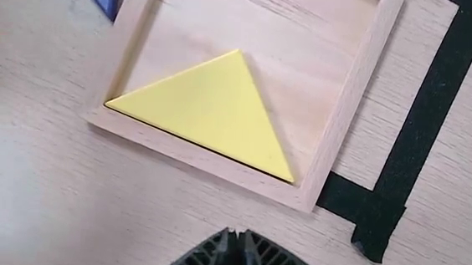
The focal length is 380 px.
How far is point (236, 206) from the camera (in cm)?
19.2
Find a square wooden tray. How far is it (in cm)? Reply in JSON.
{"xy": [352, 104], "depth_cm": 18.6}
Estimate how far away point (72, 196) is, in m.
0.188
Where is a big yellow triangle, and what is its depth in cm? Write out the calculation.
Position in the image: (208, 108)
Opposite edges: (198, 145), (238, 49)
Span in pixels = sqrt((238 - 198)**2 + (145 - 49)**2) = 104 px
Real span ~ 4.9 cm
Distance = focal length * real span / span in pixels = 380 * 4.9 / 104 = 17.9 cm
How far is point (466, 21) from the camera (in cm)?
19.3
